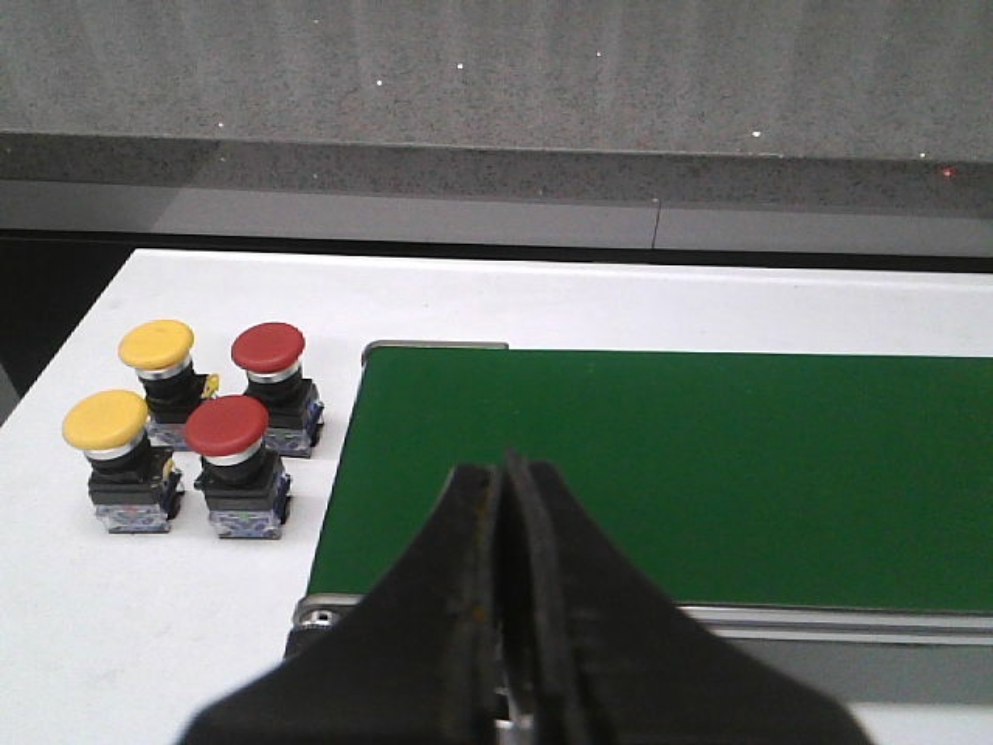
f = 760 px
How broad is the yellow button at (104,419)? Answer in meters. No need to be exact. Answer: 0.04 m
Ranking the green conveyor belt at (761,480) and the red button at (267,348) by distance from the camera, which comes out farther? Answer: the red button
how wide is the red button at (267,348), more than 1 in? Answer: yep
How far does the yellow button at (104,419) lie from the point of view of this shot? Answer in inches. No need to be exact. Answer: 14 in
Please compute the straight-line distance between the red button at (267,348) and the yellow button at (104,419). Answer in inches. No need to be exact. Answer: 3 in
